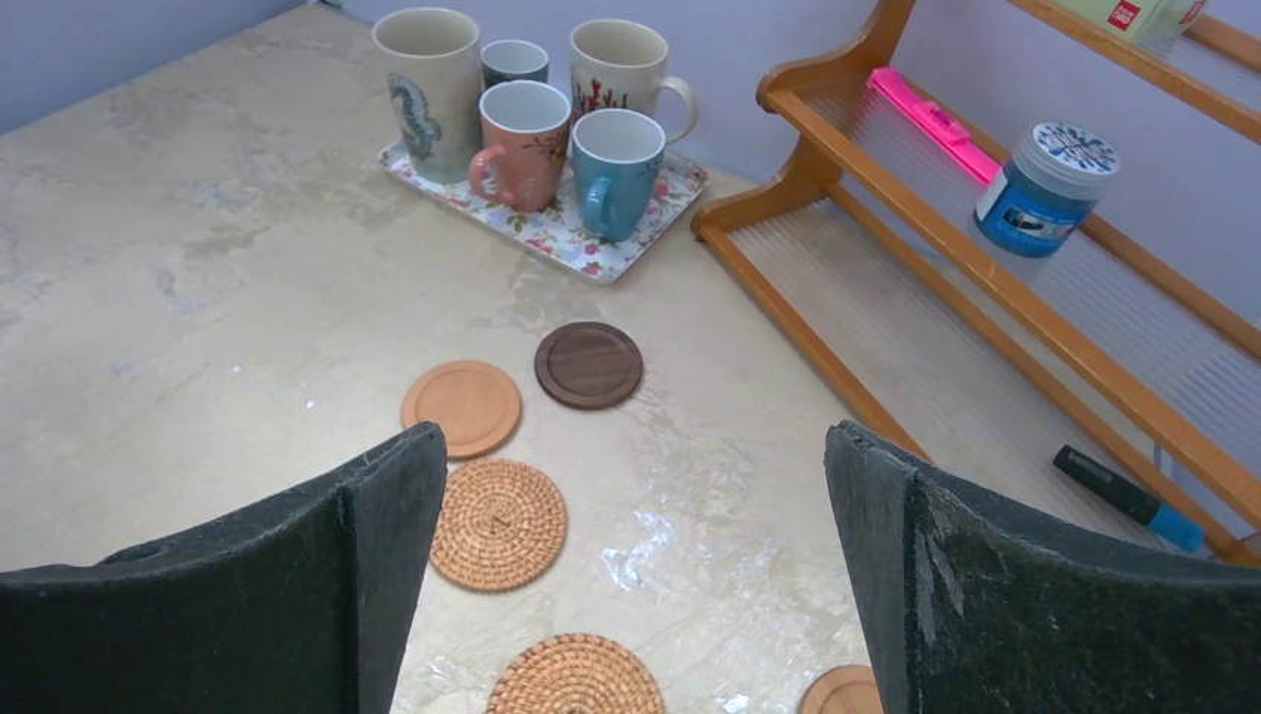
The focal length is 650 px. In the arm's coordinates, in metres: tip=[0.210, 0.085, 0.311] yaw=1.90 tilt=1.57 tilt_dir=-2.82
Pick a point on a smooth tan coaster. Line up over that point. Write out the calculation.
Smooth tan coaster: at (461, 397)
Going straight down, the gripper lands at: (599, 708)
Gap right in the image ~ -0.116 m
Gap up in the image ~ 0.216 m
Image right, in the arm's axes = (cos(yaw), sin(yaw)) = (cos(1.90), sin(1.90)) = (-0.323, 0.946)
Image up, in the arm's axes = (-sin(yaw), cos(yaw)) = (-0.946, -0.323)
Move = gap right * image right + gap up * image up = -0.116 * (-0.323, 0.946) + 0.216 * (-0.946, -0.323) = (-0.167, -0.180) m
Goal = tip + move = (0.210, 0.085) + (-0.167, -0.180) = (0.043, -0.095) m
Length of the move = sqrt((-0.167)**2 + (-0.180)**2) = 0.246 m
Lined up already (within 0.02 m)? 0.246 >= 0.02, so no
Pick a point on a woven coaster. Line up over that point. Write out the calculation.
Woven coaster: at (576, 673)
Going straight down, the gripper lands at: (599, 708)
Gap right in the image ~ -0.015 m
Gap up in the image ~ 0.019 m
Image right, in the arm's axes = (cos(yaw), sin(yaw)) = (cos(1.90), sin(1.90)) = (-0.323, 0.946)
Image up, in the arm's axes = (-sin(yaw), cos(yaw)) = (-0.946, -0.323)
Move = gap right * image right + gap up * image up = -0.015 * (-0.323, 0.946) + 0.019 * (-0.946, -0.323) = (-0.013, -0.020) m
Goal = tip + move = (0.210, 0.085) + (-0.013, -0.020) = (0.197, 0.065) m
Length of the move = sqrt((-0.013)**2 + (-0.020)**2) = 0.024 m
Lined up already (within 0.02 m)? 0.024 >= 0.02, so no
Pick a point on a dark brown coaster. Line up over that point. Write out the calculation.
Dark brown coaster: at (589, 360)
Going straight down, the gripper lands at: (599, 708)
Gap right in the image ~ -0.017 m
Gap up in the image ~ 0.262 m
Image right, in the arm's axes = (cos(yaw), sin(yaw)) = (cos(1.90), sin(1.90)) = (-0.323, 0.946)
Image up, in the arm's axes = (-sin(yaw), cos(yaw)) = (-0.946, -0.323)
Move = gap right * image right + gap up * image up = -0.017 * (-0.323, 0.946) + 0.262 * (-0.946, -0.323) = (-0.242, -0.101) m
Goal = tip + move = (0.210, 0.085) + (-0.242, -0.101) = (-0.032, -0.016) m
Length of the move = sqrt((-0.242)**2 + (-0.101)**2) = 0.262 m
Lined up already (within 0.02 m)? 0.262 >= 0.02, so no
